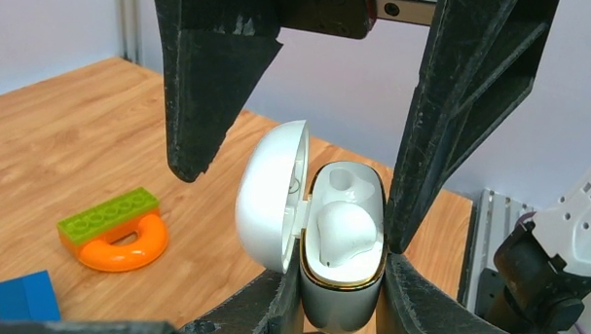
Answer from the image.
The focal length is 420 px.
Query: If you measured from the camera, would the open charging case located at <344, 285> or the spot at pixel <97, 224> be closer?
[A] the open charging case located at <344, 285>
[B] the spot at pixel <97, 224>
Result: A
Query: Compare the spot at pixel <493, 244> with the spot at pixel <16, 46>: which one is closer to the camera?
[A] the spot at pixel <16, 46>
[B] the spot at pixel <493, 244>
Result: B
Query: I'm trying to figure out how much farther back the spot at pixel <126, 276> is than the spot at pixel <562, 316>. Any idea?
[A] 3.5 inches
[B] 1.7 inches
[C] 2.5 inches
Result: A
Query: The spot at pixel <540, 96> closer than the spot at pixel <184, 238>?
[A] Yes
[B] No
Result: B
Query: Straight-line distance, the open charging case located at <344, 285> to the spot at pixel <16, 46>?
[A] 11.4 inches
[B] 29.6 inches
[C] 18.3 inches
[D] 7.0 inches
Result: B
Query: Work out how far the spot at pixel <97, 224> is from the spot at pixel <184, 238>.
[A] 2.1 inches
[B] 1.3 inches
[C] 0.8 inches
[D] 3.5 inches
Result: D
